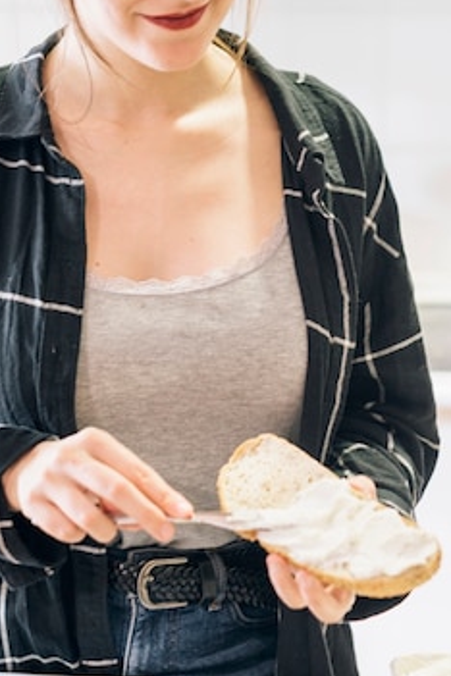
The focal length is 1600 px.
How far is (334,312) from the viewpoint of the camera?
1460mm

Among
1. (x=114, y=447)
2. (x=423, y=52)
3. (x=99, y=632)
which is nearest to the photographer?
(x=114, y=447)

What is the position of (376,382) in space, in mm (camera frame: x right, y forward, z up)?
(142, 1522, -41)

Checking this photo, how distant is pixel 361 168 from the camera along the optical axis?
1.53 metres

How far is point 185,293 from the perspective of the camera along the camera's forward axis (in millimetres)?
1434

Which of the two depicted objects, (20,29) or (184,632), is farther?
(20,29)

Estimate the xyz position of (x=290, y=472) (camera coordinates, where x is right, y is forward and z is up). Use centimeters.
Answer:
(5, 130, -11)

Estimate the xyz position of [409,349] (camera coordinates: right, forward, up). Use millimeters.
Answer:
(173, 1520, -11)

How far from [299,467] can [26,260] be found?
1.04ft

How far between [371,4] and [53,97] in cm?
158

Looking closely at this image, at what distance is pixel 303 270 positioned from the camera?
1457 mm

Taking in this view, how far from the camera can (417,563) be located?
1.21 meters

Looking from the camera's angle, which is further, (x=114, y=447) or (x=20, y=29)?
(x=20, y=29)

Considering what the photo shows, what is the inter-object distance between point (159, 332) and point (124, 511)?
0.30 metres

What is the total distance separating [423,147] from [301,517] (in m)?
1.88

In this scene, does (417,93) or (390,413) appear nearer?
(390,413)

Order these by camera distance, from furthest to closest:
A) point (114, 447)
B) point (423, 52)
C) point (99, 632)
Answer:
1. point (423, 52)
2. point (99, 632)
3. point (114, 447)

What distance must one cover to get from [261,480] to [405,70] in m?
1.85

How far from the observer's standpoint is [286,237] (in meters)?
1.48

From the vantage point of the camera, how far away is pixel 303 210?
4.86 feet

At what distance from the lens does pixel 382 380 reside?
152 cm

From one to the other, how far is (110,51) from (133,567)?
47 cm

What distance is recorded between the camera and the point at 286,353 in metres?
1.44
